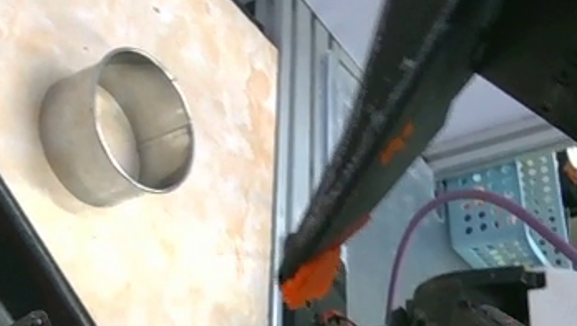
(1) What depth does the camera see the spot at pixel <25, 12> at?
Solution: The range from the camera to the spot at pixel <25, 12> is 335 mm.
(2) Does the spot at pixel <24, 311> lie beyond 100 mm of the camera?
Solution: Yes.
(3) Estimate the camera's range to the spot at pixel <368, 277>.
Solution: The camera is separated from the spot at pixel <368, 277> by 577 mm.
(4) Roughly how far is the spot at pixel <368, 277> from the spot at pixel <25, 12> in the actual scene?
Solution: The segment joining the spot at pixel <368, 277> and the spot at pixel <25, 12> has a length of 346 mm.
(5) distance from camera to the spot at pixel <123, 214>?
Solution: The distance from the camera to the spot at pixel <123, 214> is 353 mm.
